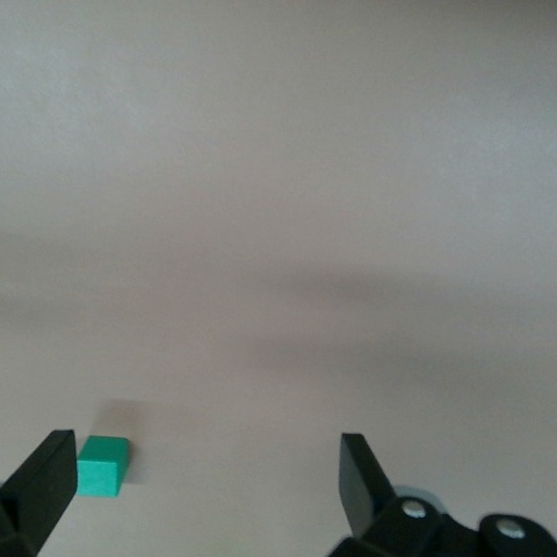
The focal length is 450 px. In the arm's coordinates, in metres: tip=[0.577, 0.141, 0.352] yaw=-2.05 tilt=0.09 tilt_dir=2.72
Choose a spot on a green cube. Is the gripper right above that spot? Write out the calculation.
Green cube: at (102, 465)
Going straight down, the gripper lands at: (228, 269)
Offset right in the picture ≈ -0.148 m
Offset up in the picture ≈ -0.220 m
Picture right, in the arm's axes = (cos(yaw), sin(yaw)) = (cos(-2.05), sin(-2.05)) = (-0.461, -0.887)
Picture up, in the arm's axes = (-sin(yaw), cos(yaw)) = (0.887, -0.461)
Move = offset right · picture right + offset up · picture up = -0.148 · (-0.461, -0.887) + (-0.220) · (0.887, -0.461) = (-0.127, 0.233) m
Target = tip + move = (0.577, 0.141) + (-0.127, 0.233) = (0.450, 0.374) m
Length of the move = √((-0.127)² + 0.233²) = 0.265 m
Lined up (within 0.02 m)? 0.265 ≥ 0.02, so no
